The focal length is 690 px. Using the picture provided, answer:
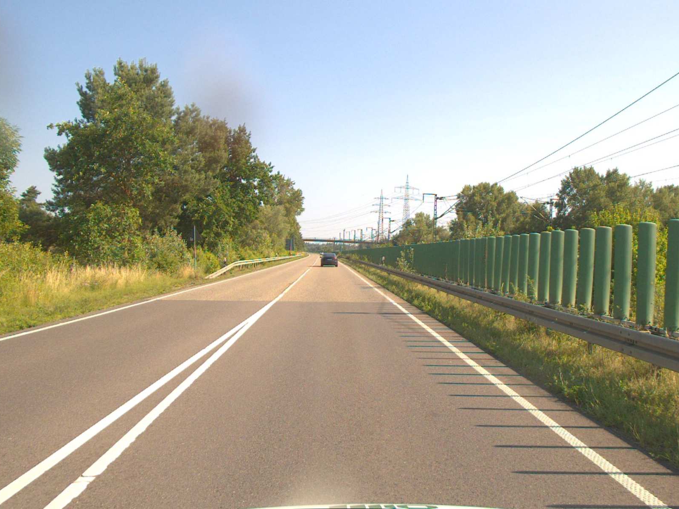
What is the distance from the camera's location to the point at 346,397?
7.36 meters

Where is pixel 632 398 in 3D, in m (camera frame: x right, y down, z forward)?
(2.95, 1.39, 6.90)

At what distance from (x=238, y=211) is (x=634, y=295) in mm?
52694

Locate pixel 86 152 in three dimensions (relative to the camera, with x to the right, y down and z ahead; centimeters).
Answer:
(-1176, -451, 3194)

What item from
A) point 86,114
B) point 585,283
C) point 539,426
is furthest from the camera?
point 86,114

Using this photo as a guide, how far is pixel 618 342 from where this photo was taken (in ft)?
27.1

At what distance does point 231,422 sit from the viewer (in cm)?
627

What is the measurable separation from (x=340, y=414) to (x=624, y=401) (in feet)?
9.10

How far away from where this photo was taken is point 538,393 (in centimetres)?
764

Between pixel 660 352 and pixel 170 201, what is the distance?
106ft

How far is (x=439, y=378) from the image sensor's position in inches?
333

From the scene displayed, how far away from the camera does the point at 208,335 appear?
41.5 ft

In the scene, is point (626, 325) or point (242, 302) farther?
point (242, 302)

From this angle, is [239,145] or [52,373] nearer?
[52,373]

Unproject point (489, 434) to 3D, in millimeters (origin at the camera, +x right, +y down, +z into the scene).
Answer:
(1295, 1484, 5908)

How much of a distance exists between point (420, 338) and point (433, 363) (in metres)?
2.96

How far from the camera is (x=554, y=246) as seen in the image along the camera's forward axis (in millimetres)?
11614

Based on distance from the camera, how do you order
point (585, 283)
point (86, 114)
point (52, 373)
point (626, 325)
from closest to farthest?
point (626, 325)
point (52, 373)
point (585, 283)
point (86, 114)

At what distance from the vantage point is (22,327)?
13294 millimetres

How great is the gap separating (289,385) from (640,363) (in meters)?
4.25

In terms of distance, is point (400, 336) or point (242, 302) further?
point (242, 302)

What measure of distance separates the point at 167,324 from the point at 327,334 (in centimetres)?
374

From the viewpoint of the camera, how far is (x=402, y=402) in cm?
708
